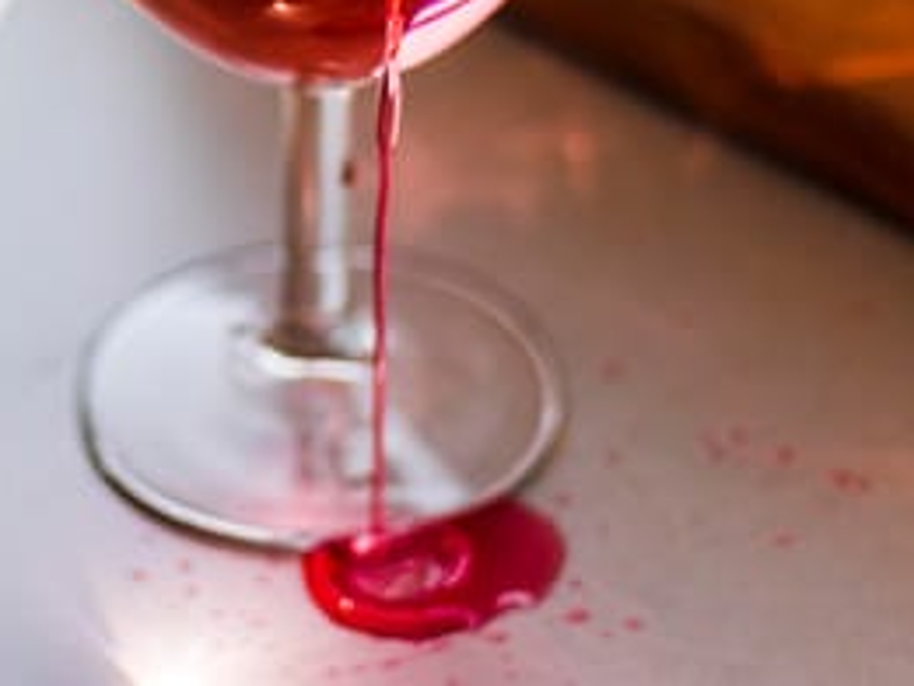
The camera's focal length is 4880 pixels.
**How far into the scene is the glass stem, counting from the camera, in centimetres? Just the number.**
67.8

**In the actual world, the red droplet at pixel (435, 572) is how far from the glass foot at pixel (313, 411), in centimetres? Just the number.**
3.9

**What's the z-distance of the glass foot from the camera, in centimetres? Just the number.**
67.2

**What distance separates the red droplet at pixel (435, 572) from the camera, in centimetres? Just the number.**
64.2

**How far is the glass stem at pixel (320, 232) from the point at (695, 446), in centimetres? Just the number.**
6.1

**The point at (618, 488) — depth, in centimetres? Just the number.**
65.3

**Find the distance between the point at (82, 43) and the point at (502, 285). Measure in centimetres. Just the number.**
8.2

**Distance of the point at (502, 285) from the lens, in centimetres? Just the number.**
69.1

